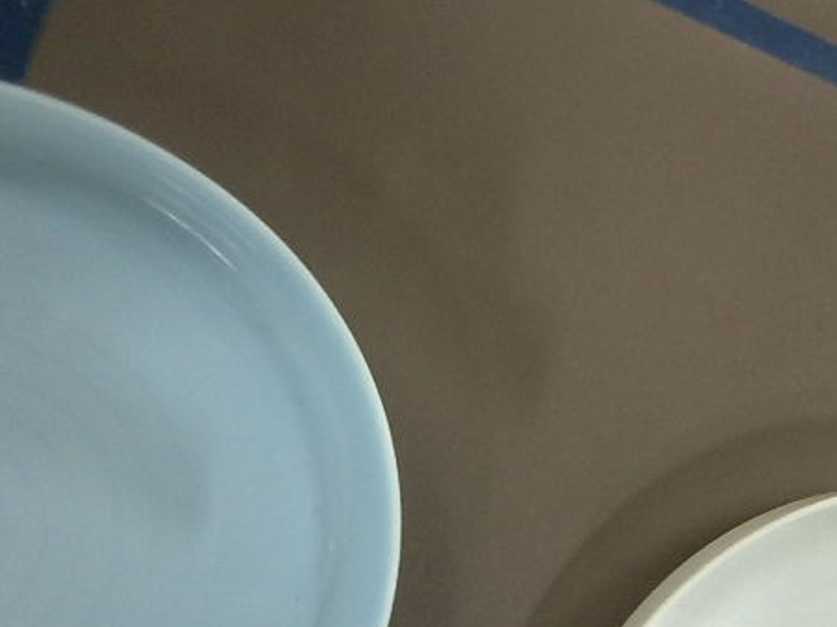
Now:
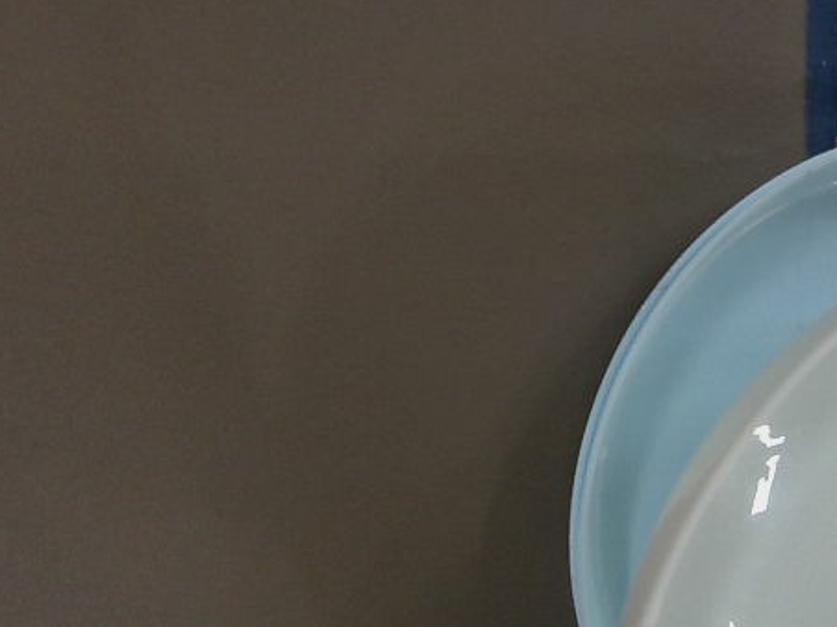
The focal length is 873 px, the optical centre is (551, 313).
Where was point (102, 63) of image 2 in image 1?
out of view
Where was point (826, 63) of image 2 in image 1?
[30, 9]
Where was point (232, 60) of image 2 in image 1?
out of view
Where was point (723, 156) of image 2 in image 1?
out of view
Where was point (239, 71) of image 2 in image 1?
out of view
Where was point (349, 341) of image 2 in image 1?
out of view
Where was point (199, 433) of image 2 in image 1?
out of view
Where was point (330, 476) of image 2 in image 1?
out of view
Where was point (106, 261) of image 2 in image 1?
out of view
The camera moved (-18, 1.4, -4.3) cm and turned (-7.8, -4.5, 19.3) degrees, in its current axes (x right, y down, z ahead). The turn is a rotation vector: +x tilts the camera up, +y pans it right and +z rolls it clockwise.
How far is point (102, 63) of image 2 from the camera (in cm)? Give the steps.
Match in image 1: out of view, so can't triangulate
Depth ≈ 18.1 cm
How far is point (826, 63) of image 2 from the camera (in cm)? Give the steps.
Match in image 1: (30, 9)
Lens distortion: small
Without the rotation = (30, 9) rotated by (7.8, 4.5, -19.3) degrees = (9, 71)
Parallax in x = 9 - 826 = -817 px
Pixels from centre = 9 - 551 = -542 px
Depth = (focal length × move right - pixels from centre × move ahead) / parallax = (873 × (-18) - (-542) × (-4.3)) / (-817) = (-15714 - 2330.6) / (-817) = -18044.6 / (-817) = 22.1 cm
